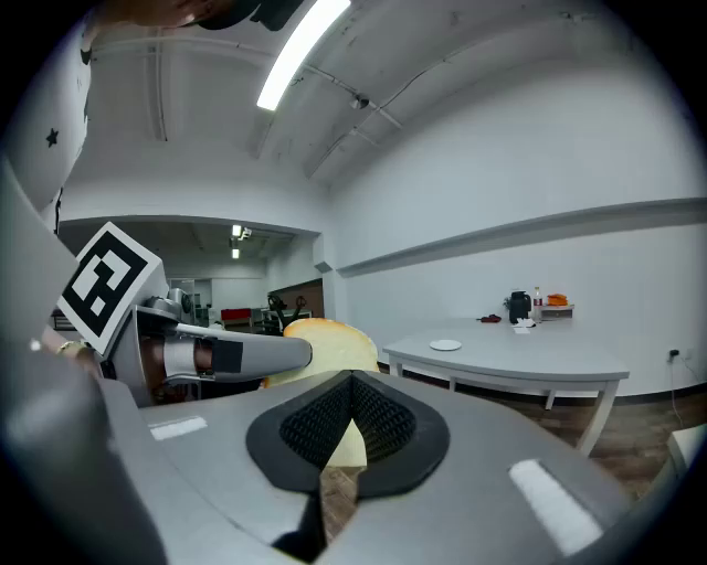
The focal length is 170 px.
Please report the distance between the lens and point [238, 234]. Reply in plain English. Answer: Point [238, 234] lies at roughly 352.3 cm from the camera.
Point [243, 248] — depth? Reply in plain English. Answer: The distance between the lens and point [243, 248] is 511.1 cm.
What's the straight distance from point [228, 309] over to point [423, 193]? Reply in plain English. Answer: distance from point [228, 309] to point [423, 193] is roughly 653.1 cm
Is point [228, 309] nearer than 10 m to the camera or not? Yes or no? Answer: Yes
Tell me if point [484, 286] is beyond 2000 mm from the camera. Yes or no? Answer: No
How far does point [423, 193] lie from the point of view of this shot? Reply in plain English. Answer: The z-distance from the camera to point [423, 193] is 145.0 cm.
